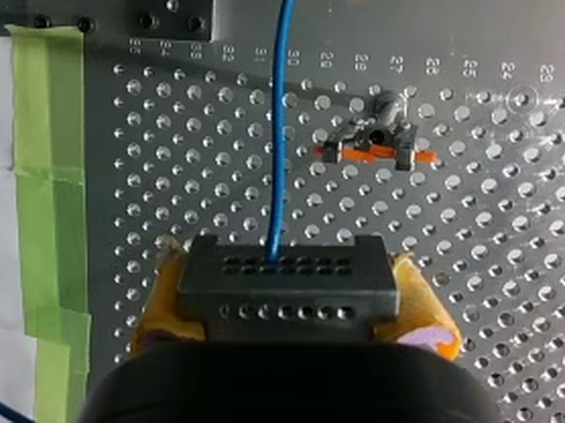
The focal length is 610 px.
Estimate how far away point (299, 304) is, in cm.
12.4
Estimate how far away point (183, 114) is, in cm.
38.2
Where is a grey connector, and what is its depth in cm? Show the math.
Location: (287, 277)
Edge pixels: (179, 287), (395, 287)
Size in pixels = 395 − 179 = 216 px
Real size ≈ 4.4 cm
Depth = focal length × real size / size in pixels = 610 × 4.4 / 216 = 12.4 cm
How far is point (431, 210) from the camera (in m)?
0.364
